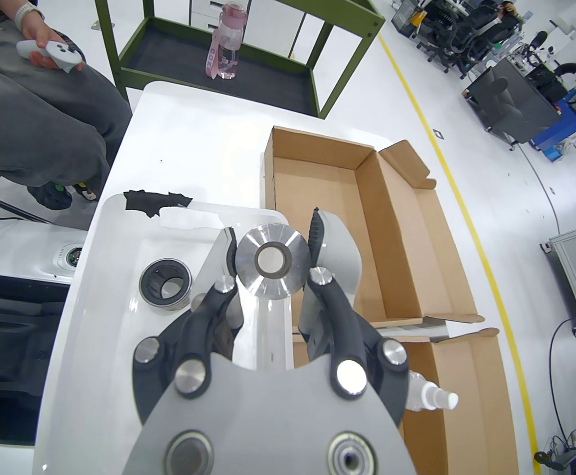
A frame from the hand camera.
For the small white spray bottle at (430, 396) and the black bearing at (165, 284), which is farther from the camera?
The black bearing is more distant.
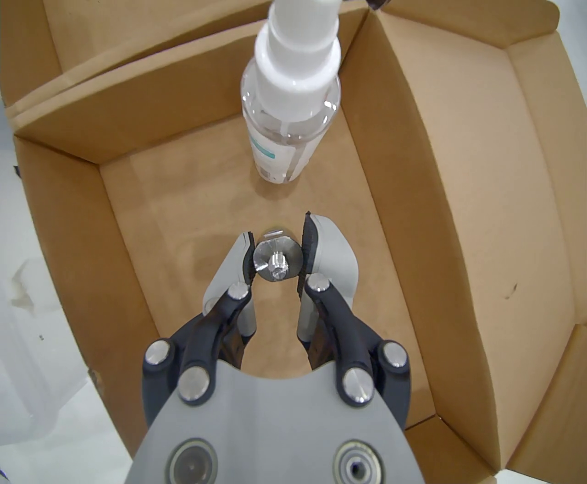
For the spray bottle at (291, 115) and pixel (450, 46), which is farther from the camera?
Pixel (450, 46) is more distant.
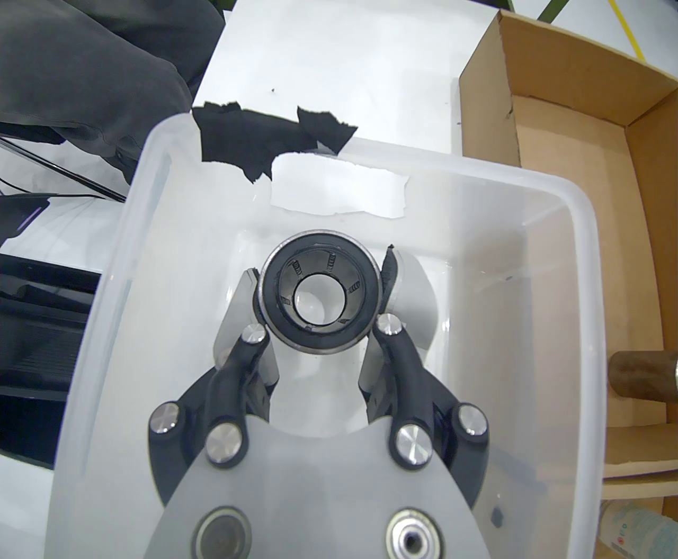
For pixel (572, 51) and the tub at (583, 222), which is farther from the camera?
Pixel (572, 51) is more distant.
